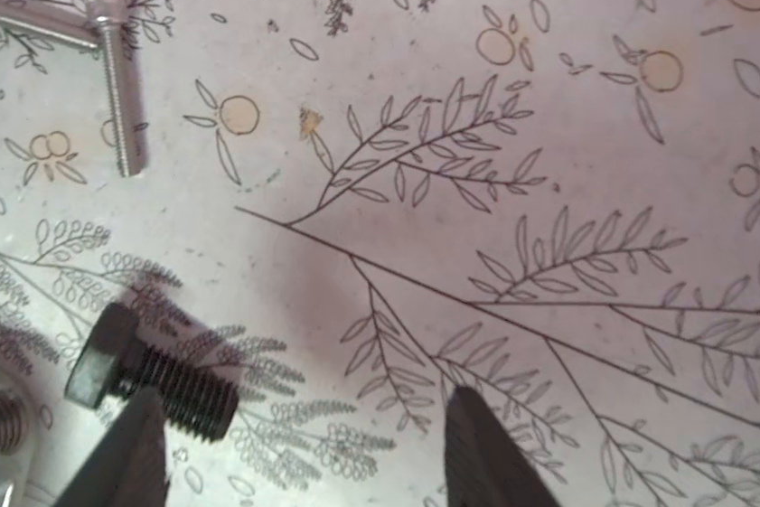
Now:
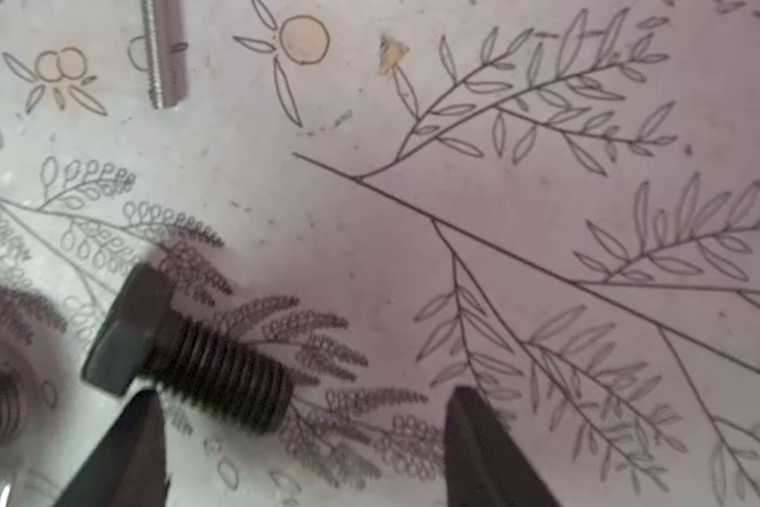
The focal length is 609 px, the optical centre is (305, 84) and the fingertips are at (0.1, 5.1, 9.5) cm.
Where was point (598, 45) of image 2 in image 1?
[475, 106]
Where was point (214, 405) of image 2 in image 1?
[178, 420]
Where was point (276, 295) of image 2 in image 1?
[226, 325]
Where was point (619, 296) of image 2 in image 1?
[509, 314]
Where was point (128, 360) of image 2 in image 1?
[98, 383]
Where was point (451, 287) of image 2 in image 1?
[369, 312]
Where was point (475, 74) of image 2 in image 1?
[377, 135]
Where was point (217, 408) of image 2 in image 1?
[180, 422]
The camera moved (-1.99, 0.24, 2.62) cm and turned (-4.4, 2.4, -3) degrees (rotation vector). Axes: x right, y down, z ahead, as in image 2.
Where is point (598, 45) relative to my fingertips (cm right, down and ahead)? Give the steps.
In image 1: (475, 106)
Lens distortion: small
Corrected for the turn = (475, 106) rotated by (4.4, -2.4, 3) degrees = (448, 67)
Shift in x = 448 - 598 = -150 px
Pixels from centre = 448 - 305 = 143 px
Depth = (focal length * move right - pixels from centre * move ahead) / shift = (609 * (-1.99) - 143 * 2.62) / (-150) = (-1211.91 - 374.66) / (-150) = -1586.57 / (-150) = 10.6 cm
Right of the camera = (x - centre x) * depth / focal length = (598 - 305) * 10.6 / 609 = 5.1 cm
Down from the camera = (y - centre y) * depth / focal length = (45 - 84) * 10.6 / 609 = -0.7 cm
Offset = (right, down, depth) - fingertips = (5.1, -0.7, 10.6) - (0.1, 5.1, 9.5) = (5.0, -5.8, 1.1) cm
Would closing now pinch that exact spot? no
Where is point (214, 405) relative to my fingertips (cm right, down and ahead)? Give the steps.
In image 1: (178, 420)
Lens distortion: small
Corrected for the turn = (178, 420) rotated by (4.4, -2.4, 3) degrees = (141, 357)
Shift in x = 141 - 214 = -73 px
Pixels from centre = 141 - 305 = -164 px
Depth = (focal length * move right - pixels from centre * move ahead) / shift = (609 * (-1.99) - (-164) * 2.62) / (-73) = (-1211.91 - (-429.68)) / (-73) = -782.23 / (-73) = 10.7 cm
Right of the camera ≈ -1.6 cm
Down from the camera ≈ 5.3 cm
Offset = (right, down, depth) - fingertips = (-1.6, 5.3, 10.7) - (0.1, 5.1, 9.5) = (-1.7, 0.2, 1.2) cm
Would closing now pinch that exact spot? maybe
